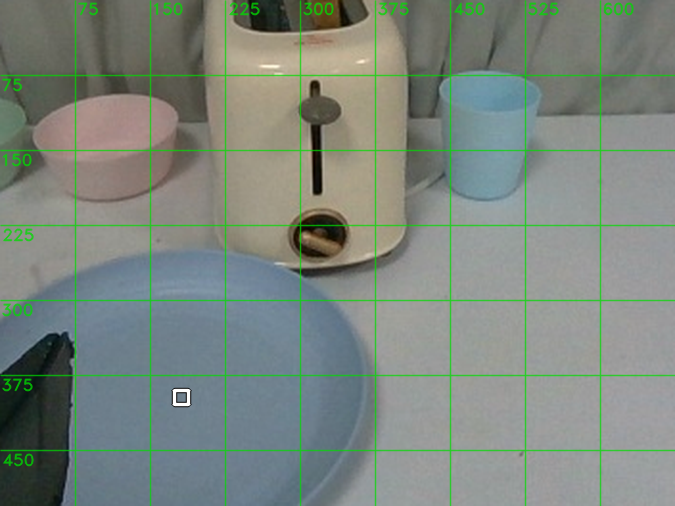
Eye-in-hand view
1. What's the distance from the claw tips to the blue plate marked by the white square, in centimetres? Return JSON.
{"value_cm": 35.3}
